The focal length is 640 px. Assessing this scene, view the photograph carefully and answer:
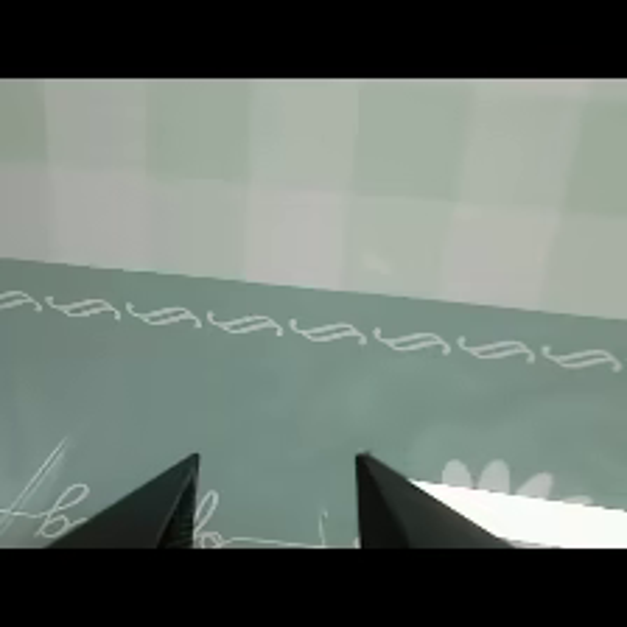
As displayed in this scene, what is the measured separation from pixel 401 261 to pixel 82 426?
0.170 m

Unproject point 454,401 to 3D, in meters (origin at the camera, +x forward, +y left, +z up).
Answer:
(0.291, -0.083, -0.024)

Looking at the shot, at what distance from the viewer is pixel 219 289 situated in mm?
278

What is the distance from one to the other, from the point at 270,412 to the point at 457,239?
0.374 feet

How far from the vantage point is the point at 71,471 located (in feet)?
1.054

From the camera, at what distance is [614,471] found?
0.300m

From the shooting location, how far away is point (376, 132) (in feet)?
0.805

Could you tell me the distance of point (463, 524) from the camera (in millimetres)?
141

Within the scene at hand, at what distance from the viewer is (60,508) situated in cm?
32.9

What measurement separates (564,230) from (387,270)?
0.230 ft

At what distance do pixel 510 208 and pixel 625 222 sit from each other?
45 millimetres

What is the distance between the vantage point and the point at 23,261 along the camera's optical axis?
0.919ft

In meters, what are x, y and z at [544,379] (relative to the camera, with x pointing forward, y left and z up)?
(0.283, -0.120, -0.014)

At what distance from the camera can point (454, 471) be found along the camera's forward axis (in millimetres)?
304

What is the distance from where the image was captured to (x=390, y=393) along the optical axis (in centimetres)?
29.2

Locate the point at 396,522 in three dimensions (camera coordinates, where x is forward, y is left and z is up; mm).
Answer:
(153, -30, -41)

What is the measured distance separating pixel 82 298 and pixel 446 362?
16.4 centimetres

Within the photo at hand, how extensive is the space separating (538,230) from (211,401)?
15.9 centimetres
